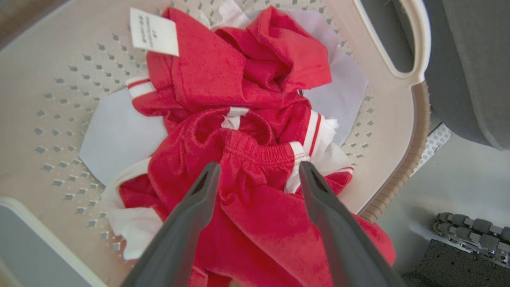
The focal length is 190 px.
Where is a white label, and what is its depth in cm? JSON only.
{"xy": [153, 32], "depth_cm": 13.7}
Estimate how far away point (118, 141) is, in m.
0.175
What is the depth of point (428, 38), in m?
0.138
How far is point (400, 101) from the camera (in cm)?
17.4
